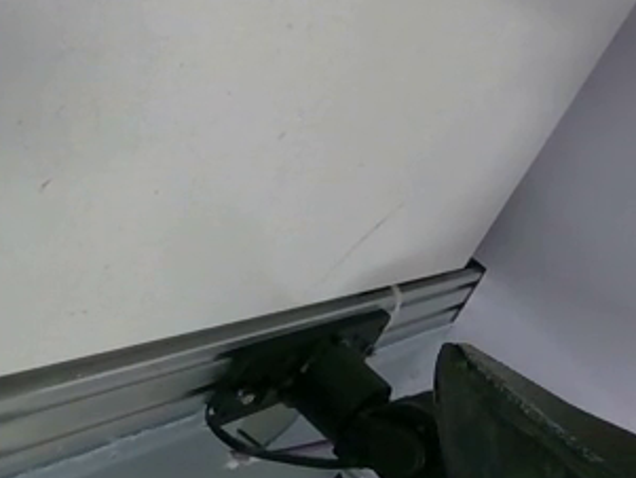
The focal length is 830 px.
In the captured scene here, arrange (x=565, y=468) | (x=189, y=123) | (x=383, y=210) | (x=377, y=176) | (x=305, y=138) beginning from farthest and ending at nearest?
(x=383, y=210)
(x=377, y=176)
(x=305, y=138)
(x=189, y=123)
(x=565, y=468)

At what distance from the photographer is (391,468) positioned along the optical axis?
1.865 ft

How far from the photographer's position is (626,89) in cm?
77.2

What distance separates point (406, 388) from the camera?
3.027 feet

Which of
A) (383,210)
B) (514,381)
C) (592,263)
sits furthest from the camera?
(592,263)

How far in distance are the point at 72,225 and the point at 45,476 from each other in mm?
190

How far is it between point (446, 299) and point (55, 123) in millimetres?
582

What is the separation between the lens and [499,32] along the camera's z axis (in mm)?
561

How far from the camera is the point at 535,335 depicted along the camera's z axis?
33.28 inches

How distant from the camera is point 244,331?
1.792 ft

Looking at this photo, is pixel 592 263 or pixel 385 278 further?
pixel 592 263

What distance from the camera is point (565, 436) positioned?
0.099 metres

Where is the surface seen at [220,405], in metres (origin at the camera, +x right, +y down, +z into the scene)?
(-0.068, 0.116, 0.572)

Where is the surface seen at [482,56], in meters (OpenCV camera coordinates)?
(0.108, -0.121, 0.563)

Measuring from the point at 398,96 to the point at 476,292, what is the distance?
0.413 m

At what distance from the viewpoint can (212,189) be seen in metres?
0.422

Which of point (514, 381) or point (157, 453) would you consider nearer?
point (514, 381)

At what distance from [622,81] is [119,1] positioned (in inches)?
23.09

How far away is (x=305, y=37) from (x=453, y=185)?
292mm

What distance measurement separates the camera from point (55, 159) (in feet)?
1.071

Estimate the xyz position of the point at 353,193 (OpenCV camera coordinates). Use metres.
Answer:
(0.023, -0.029, 0.548)

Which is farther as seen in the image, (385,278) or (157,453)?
(385,278)

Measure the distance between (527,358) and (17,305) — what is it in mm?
605
